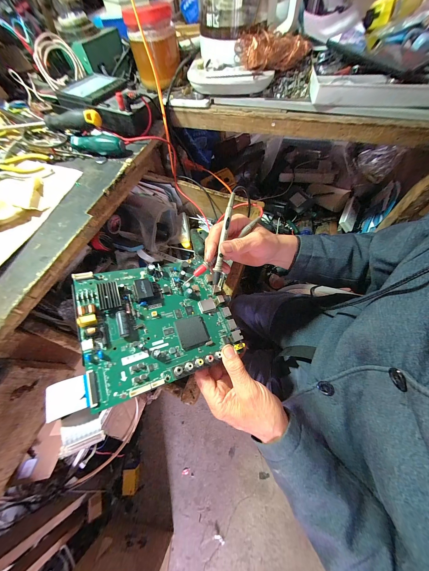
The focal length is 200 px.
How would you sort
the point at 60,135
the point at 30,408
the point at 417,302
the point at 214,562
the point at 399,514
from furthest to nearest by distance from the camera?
the point at 214,562, the point at 60,135, the point at 30,408, the point at 417,302, the point at 399,514

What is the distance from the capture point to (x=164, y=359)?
0.830 ft

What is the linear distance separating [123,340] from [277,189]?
75.0cm

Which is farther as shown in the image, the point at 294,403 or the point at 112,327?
the point at 294,403

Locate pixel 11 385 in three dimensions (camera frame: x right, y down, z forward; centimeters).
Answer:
(-29.2, 14.5, 28.4)

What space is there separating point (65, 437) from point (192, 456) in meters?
0.834

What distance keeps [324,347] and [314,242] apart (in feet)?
0.580

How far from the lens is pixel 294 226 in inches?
27.96

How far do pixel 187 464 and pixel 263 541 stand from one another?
13.56 inches

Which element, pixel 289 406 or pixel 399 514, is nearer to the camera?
pixel 399 514

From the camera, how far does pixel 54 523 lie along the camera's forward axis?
53.8cm

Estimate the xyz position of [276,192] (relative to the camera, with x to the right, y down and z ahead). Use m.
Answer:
(0.238, -0.355, 0.751)

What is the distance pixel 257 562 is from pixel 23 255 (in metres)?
1.129

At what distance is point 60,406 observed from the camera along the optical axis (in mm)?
198

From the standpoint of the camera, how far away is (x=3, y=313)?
235mm

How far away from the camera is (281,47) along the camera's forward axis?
0.361m

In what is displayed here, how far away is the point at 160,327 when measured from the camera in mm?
271

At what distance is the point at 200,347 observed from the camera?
275mm

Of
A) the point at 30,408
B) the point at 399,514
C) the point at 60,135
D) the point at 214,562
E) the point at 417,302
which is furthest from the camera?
the point at 214,562

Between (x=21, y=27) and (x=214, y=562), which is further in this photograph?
(x=214, y=562)

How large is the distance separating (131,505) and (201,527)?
0.901 feet

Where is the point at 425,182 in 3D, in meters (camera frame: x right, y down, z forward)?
(0.417, -0.203, 0.389)

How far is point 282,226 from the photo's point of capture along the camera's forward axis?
2.383 ft
